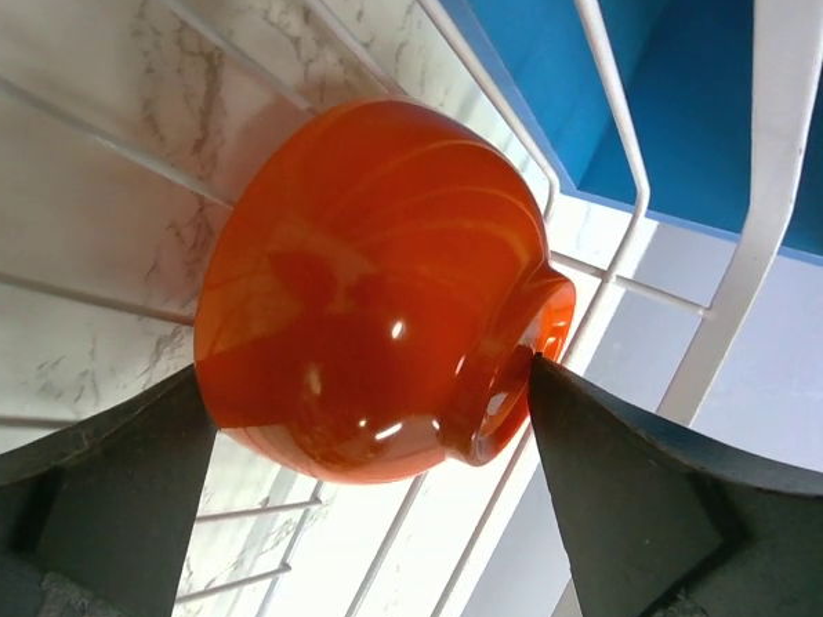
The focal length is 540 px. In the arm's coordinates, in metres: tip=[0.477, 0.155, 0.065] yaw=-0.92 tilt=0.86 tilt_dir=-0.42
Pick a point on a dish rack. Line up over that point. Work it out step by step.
Dish rack: at (785, 72)
Spot straight below the gripper: (371, 370)
Error right in the image ~ 0.039 m
Error up in the image ~ 0.078 m
Image right, in the arm's axes = (cos(yaw), sin(yaw)) = (cos(-0.92), sin(-0.92)) = (0.606, -0.796)
Image up, in the arm's axes = (-sin(yaw), cos(yaw)) = (0.796, 0.606)
Move = error right * image right + error up * image up = 0.039 * (0.606, -0.796) + 0.078 * (0.796, 0.606) = (0.086, 0.016) m
New position = tip + move = (0.477, 0.155) + (0.086, 0.016) = (0.563, 0.171) m
Distance to move = sqrt(0.086**2 + 0.016**2) = 0.087 m
Lined up already (within 0.02 m)? 0.087 >= 0.02, so no
